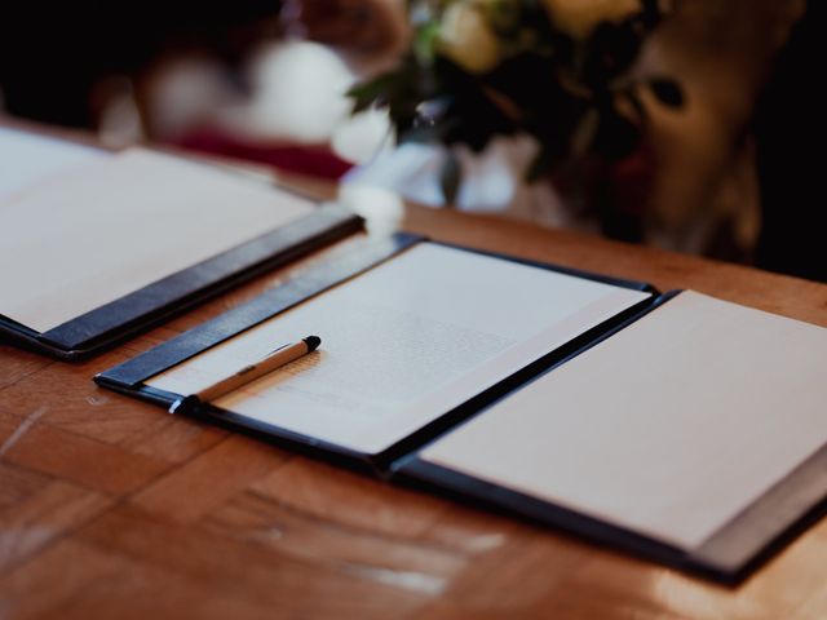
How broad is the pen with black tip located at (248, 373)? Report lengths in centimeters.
1.0 centimeters
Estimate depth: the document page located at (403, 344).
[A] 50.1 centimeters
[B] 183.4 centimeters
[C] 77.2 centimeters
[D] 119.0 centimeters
[D] 119.0 centimeters
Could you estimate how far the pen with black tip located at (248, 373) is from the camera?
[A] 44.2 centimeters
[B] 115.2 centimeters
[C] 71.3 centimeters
[B] 115.2 centimeters
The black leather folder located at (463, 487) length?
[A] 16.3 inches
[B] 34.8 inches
[A] 16.3 inches
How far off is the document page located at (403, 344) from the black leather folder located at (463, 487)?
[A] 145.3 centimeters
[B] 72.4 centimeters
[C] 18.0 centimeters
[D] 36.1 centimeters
[C] 18.0 centimeters
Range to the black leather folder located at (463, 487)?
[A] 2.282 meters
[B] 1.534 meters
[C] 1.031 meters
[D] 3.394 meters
[C] 1.031 meters
